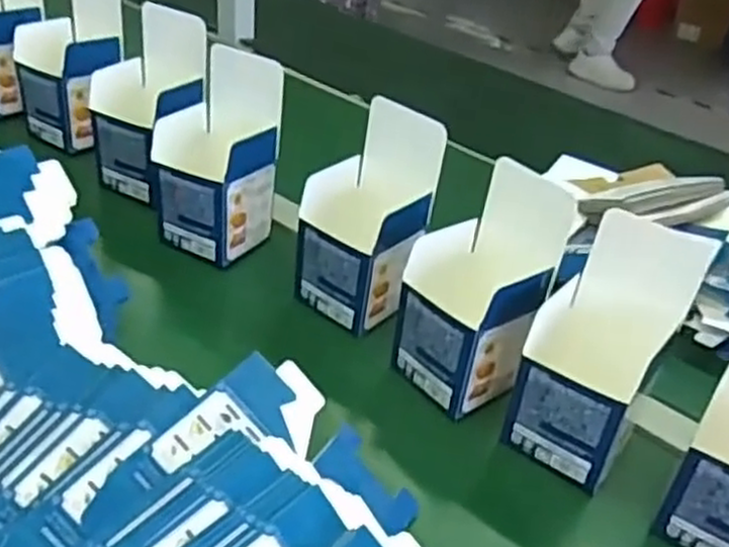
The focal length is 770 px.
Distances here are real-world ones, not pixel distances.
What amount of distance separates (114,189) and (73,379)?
404 millimetres

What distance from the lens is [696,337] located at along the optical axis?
2.322 ft

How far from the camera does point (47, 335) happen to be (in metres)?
0.50

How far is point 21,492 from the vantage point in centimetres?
41.6

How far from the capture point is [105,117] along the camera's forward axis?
0.81 m

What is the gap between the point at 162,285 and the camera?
2.569ft

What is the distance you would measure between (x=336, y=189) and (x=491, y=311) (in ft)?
0.62

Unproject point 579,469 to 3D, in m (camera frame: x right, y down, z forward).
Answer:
(0.160, 0.146, 0.567)

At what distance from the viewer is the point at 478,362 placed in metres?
0.59

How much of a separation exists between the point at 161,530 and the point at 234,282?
14.91 inches

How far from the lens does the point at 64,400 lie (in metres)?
0.47

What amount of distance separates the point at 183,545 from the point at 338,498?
9.1cm

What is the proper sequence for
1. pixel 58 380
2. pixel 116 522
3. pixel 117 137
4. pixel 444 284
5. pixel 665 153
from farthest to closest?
1. pixel 665 153
2. pixel 117 137
3. pixel 444 284
4. pixel 58 380
5. pixel 116 522

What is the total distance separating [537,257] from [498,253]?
0.03 metres

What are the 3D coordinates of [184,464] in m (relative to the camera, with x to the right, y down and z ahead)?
(-0.106, 0.113, 0.452)

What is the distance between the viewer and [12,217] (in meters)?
0.58

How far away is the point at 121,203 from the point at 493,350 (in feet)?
1.52

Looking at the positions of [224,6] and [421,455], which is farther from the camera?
[224,6]

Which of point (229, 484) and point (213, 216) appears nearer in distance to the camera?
point (229, 484)

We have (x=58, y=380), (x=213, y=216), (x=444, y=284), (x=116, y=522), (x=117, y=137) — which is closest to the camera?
(x=116, y=522)

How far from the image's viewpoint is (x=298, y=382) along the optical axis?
0.54 metres

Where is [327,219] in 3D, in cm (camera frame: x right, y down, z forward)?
(-3.2, -4.6, 66.7)

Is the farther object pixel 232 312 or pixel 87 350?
pixel 232 312
